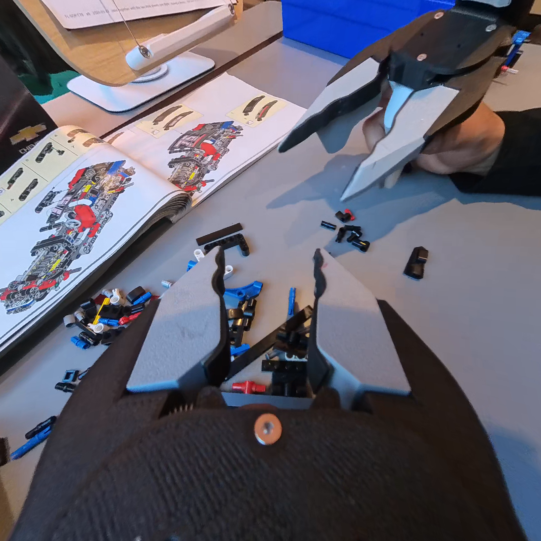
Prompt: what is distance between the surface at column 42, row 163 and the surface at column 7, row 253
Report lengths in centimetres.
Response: The distance is about 11.0 cm.

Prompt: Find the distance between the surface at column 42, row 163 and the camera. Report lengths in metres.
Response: Its depth is about 0.249 m.

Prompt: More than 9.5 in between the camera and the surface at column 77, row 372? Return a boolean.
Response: False

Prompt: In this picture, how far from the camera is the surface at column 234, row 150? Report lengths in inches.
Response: I'd say 11.6 in.

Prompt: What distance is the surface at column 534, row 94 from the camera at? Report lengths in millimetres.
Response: It's 359 mm away.

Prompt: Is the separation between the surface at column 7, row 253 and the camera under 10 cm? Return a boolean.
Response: False

